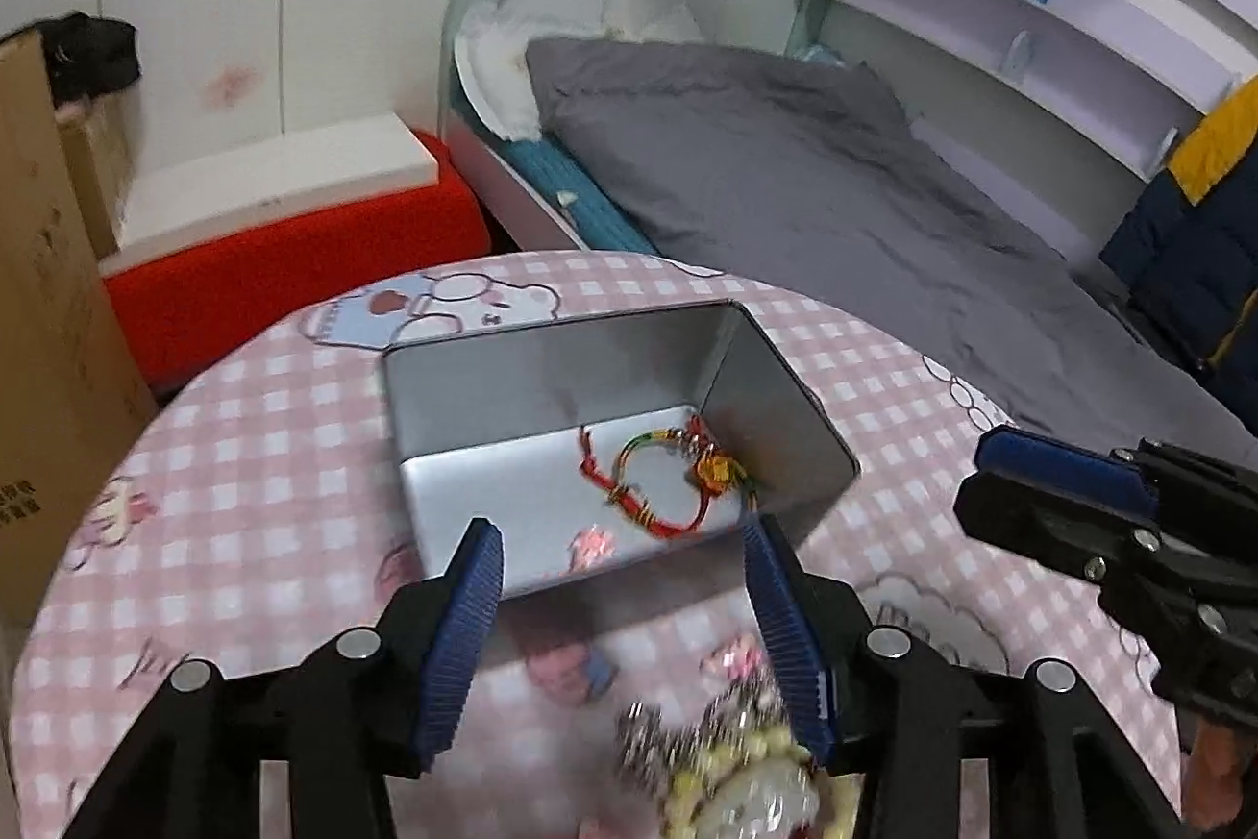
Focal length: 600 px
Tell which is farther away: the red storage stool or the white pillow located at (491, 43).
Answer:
The white pillow
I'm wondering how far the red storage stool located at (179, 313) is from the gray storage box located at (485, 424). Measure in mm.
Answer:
944 millimetres
